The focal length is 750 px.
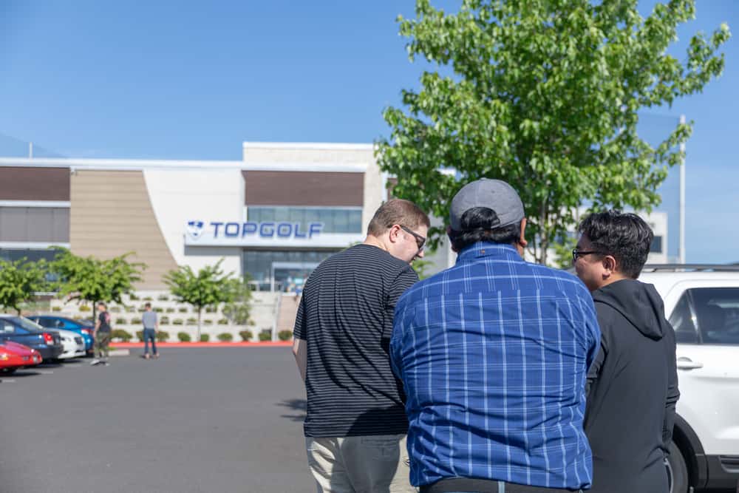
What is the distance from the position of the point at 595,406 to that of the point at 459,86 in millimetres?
9073

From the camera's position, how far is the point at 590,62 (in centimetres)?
1008

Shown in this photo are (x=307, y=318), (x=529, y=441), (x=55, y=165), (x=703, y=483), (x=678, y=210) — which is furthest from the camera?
(x=55, y=165)

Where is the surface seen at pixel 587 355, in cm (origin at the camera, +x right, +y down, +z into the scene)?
(67, 34, 229)

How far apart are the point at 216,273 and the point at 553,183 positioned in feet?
110

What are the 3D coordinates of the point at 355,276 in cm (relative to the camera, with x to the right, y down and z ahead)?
(-6, 13, 335)

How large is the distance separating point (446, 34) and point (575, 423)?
991 cm

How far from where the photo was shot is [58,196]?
59.7 metres

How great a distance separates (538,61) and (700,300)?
585cm

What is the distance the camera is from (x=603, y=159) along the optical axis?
11062mm

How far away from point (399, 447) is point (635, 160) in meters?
9.19

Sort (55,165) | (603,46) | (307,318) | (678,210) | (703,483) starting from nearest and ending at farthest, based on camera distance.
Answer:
(307,318)
(703,483)
(603,46)
(678,210)
(55,165)

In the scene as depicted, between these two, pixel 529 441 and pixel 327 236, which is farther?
pixel 327 236

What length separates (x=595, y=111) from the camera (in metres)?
10.2

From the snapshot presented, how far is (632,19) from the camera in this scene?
11.0 m

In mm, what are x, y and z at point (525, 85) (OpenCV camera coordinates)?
(2244, -2324, 10773)

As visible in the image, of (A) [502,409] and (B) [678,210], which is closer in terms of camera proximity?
(A) [502,409]

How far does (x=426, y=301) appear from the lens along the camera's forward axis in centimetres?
222

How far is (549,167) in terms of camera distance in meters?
10.1

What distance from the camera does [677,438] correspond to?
207 inches

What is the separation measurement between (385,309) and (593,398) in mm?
1023

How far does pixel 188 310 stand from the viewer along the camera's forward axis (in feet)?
165
